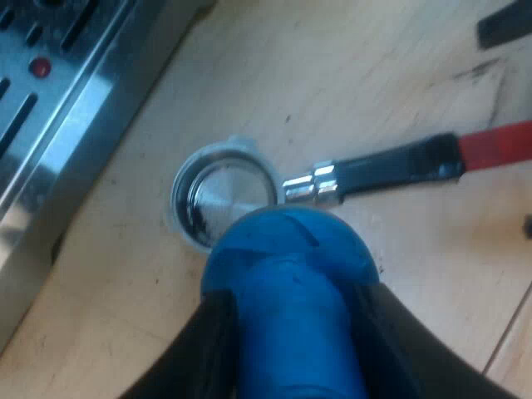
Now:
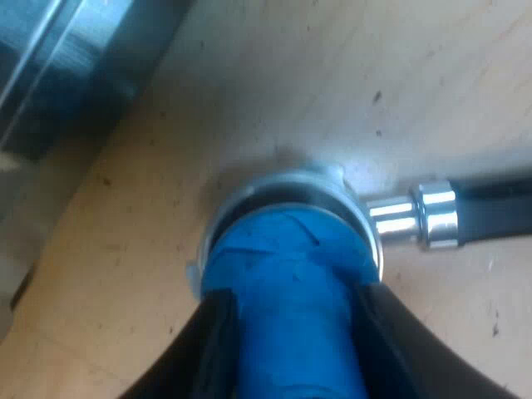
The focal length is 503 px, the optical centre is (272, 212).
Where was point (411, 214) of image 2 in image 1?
[309, 183]
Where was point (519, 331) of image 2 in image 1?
[399, 267]
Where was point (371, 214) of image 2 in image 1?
[284, 184]
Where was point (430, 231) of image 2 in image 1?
[320, 193]
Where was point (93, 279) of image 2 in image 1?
[103, 248]
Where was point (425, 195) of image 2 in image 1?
[317, 169]
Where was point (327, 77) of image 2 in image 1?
[252, 108]
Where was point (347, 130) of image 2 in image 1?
[268, 139]
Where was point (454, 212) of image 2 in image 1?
[334, 178]
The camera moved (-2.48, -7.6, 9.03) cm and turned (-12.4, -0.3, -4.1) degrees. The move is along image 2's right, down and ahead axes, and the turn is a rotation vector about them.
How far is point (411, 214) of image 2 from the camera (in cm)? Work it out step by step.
Same point in image 1: (309, 183)
Lens distortion: small
Corrected for the turn = (309, 183) rotated by (12.4, 0.3, 4.1) degrees = (319, 74)
Disparity in y = 74 - 214 = -140 px
Pixels from centre = 74 - 212 = -138 px
Depth = (focal length × move down - pixels from centre × move ahead) / disparity = (503 × (-7.6) - (-138) × 9.03) / (-140) = (-3822.8 - (-1246.14)) / (-140) = -2576.66 / (-140) = 18.4 cm
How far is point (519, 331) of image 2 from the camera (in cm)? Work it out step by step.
Same point in image 1: (399, 267)
Lens distortion: small
Corrected for the turn = (399, 267) rotated by (12.4, 0.3, 4.1) degrees = (401, 167)
Disparity in y = 167 - 331 = -164 px
Pixels from centre = 167 - 212 = -45 px
Depth = (focal length × move down - pixels from centre × move ahead) / disparity = (503 × (-7.6) - (-45) × 9.03) / (-164) = (-3822.8 - (-406.35)) / (-164) = -3416.45 / (-164) = 20.8 cm
